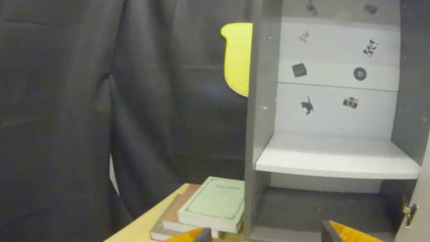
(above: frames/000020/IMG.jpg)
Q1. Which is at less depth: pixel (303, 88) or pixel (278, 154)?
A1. Pixel (278, 154).

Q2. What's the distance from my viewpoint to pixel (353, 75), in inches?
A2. ~25.0 in.

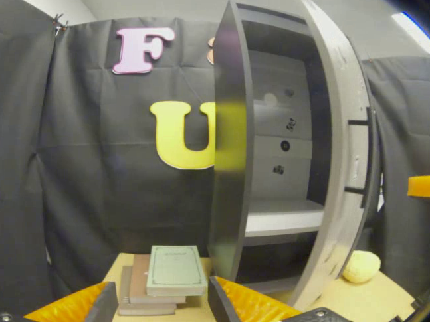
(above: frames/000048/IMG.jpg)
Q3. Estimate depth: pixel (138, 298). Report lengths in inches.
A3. ~18.0 in.

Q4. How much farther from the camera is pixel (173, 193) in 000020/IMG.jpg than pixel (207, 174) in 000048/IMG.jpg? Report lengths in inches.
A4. 5.6 in.

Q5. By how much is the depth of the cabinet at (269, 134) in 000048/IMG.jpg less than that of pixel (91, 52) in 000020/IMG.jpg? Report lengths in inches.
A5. 8.2 in.

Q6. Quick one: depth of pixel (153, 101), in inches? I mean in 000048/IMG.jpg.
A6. ~33.0 in.

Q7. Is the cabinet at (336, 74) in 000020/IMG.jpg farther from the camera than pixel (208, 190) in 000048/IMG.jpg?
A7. No.

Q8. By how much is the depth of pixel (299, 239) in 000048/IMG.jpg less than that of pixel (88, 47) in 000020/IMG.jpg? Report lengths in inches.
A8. 6.4 in.

